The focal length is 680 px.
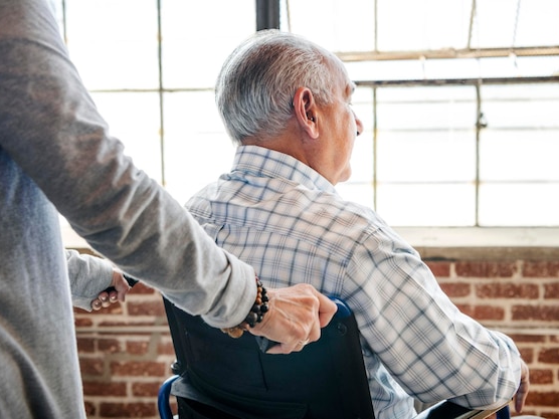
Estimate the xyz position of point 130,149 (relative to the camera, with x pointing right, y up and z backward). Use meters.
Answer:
(-0.73, 0.29, -3.31)

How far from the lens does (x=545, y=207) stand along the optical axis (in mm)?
3163

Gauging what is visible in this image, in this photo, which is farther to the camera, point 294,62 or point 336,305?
point 294,62

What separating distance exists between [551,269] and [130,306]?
186 centimetres

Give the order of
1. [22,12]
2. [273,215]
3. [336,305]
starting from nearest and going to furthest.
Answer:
1. [22,12]
2. [336,305]
3. [273,215]

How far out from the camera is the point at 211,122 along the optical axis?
3274 mm

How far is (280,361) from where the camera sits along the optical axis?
1.25 metres

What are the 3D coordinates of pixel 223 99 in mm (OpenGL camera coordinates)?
(-129, 253, -1569)

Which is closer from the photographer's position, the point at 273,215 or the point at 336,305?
the point at 336,305

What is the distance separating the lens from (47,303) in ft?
2.87

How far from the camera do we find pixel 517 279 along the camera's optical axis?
2.91m

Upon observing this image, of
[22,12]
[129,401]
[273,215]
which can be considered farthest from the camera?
[129,401]

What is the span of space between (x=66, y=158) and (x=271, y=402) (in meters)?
0.72

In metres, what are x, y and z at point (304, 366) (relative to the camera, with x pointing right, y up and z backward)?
(0.05, -0.29, -1.24)

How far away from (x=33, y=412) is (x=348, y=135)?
1.01m

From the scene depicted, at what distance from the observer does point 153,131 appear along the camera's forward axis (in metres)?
3.29

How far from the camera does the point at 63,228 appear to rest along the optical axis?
135 inches

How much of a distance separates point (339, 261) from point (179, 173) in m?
2.11

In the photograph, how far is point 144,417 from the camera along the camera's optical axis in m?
3.15

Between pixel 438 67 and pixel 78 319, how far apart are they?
2.03 m

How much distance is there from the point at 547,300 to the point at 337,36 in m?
1.54

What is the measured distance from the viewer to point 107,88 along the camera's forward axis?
3314 mm

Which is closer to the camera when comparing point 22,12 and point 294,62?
point 22,12
